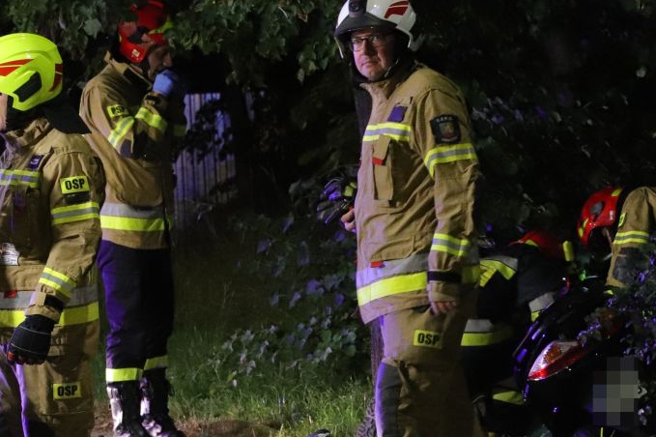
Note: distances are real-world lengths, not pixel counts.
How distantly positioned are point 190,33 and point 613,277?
4.67 m

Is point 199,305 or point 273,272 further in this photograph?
point 199,305

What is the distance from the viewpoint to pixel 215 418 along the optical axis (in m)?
21.1

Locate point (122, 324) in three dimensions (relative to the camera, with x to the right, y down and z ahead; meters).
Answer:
(-1.05, 0.54, 19.33)

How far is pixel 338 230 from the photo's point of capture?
2325cm

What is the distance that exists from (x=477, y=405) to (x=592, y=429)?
3.19ft

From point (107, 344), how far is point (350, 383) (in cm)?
288

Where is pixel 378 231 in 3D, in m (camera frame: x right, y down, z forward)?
(0.19, 0.05, 13.90)

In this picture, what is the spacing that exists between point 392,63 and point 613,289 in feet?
12.6

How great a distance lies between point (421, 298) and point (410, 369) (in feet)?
0.86

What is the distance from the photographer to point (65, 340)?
44.6ft

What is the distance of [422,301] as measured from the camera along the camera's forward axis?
1357 centimetres

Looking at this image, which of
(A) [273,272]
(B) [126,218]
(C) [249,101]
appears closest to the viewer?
(B) [126,218]

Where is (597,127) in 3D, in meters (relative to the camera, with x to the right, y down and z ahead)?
(1.69, -0.57, 23.58)

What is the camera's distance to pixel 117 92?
19.3m

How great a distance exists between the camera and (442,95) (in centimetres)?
1361

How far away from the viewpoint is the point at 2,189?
1377 centimetres

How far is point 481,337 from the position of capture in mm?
17914

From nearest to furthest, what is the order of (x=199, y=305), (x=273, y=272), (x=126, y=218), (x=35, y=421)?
(x=35, y=421) → (x=126, y=218) → (x=273, y=272) → (x=199, y=305)

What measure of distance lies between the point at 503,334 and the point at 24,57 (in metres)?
4.77

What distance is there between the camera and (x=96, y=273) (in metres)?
14.6

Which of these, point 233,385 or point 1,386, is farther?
point 233,385

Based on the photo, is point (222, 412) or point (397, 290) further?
point (222, 412)
